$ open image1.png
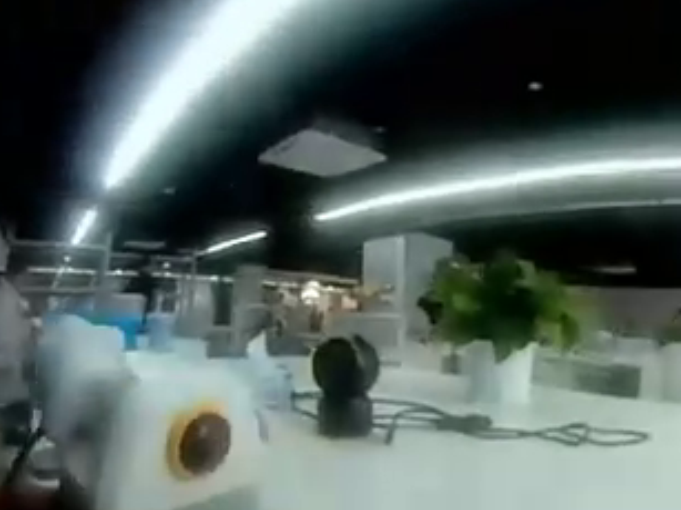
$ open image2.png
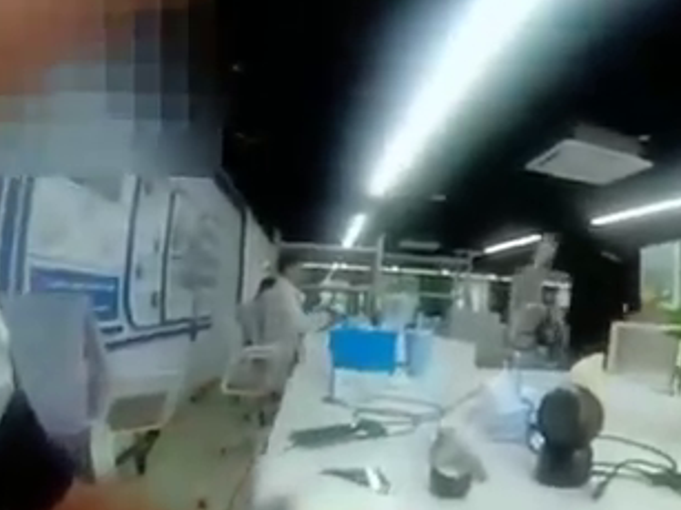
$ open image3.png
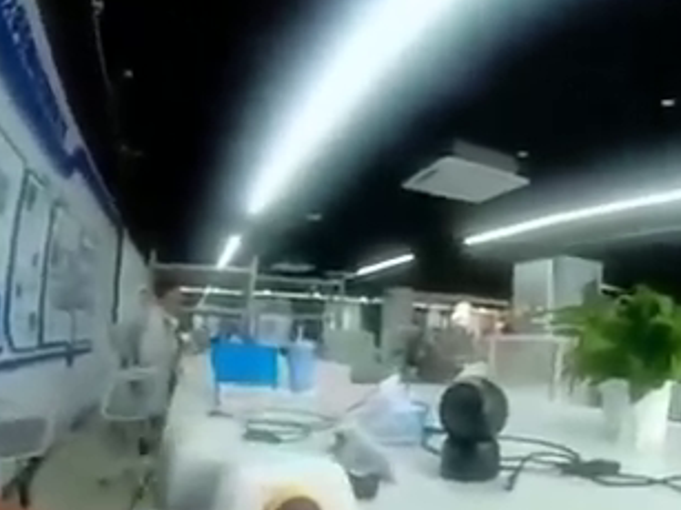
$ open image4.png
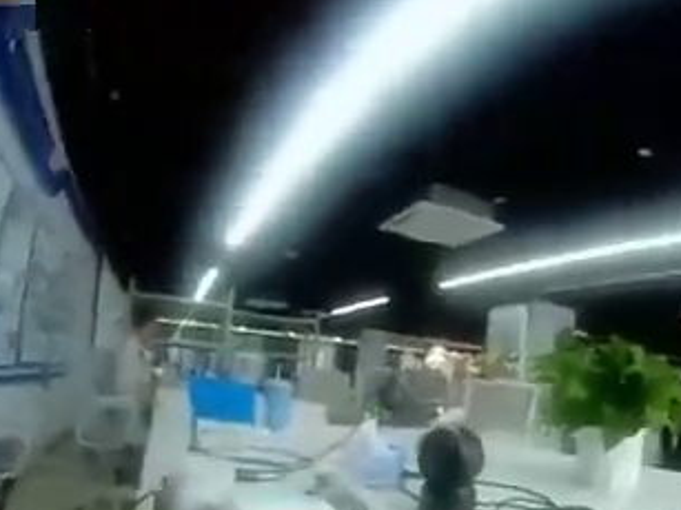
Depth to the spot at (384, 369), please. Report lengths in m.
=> 5.47
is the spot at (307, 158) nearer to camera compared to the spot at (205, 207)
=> yes
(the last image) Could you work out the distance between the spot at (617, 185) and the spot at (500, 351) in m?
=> 2.80
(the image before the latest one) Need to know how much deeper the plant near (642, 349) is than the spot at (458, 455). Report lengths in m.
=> 0.15
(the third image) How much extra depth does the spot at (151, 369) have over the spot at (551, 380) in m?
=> 0.58
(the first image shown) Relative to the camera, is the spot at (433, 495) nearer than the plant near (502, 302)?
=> yes
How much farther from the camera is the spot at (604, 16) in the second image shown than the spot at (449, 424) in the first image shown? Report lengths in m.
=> 1.48
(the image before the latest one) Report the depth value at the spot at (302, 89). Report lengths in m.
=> 3.22
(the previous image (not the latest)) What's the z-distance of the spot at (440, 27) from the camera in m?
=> 2.47
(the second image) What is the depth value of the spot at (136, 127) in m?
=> 2.61
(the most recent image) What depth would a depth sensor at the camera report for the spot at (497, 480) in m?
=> 0.84
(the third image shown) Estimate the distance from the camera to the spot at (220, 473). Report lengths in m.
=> 0.16
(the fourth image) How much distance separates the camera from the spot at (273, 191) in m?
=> 4.24
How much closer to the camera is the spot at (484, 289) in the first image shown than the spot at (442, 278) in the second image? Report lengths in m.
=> 4.58
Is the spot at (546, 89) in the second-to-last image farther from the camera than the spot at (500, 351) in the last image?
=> no
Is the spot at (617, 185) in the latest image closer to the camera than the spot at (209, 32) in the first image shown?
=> no
